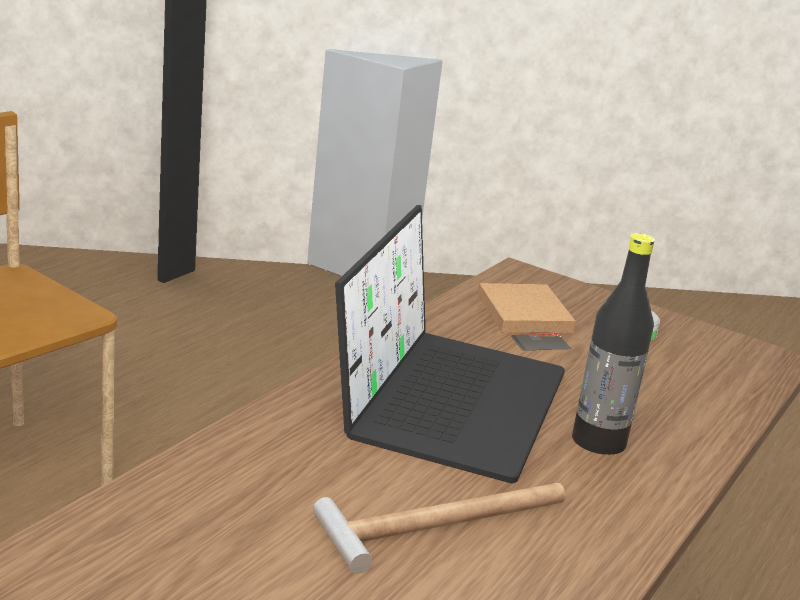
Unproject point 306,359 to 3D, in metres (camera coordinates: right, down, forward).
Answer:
(-0.293, 0.187, 3.521)

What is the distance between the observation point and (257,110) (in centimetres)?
396.1

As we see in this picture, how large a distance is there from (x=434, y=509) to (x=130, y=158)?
9.690 ft

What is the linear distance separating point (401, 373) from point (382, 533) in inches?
15.63

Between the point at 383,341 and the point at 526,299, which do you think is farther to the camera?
the point at 526,299

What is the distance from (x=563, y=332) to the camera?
6.108 feet

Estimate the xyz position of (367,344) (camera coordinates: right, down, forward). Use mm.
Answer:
(-44, 60, 1513)

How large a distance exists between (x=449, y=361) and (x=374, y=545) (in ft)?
1.528

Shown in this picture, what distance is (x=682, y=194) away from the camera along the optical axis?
425.0 centimetres

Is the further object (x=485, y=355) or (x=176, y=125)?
(x=176, y=125)

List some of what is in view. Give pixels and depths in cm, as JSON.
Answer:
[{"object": "bottle", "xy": [617, 358], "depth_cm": 146.2}, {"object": "box", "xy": [525, 308], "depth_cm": 187.9}]

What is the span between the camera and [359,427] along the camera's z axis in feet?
4.884

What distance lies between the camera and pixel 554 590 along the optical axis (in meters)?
1.241

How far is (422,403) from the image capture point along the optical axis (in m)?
1.565

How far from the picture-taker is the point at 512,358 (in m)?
1.728

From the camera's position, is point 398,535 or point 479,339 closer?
point 398,535

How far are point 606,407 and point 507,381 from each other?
203 mm

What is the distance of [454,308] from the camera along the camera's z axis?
1904mm
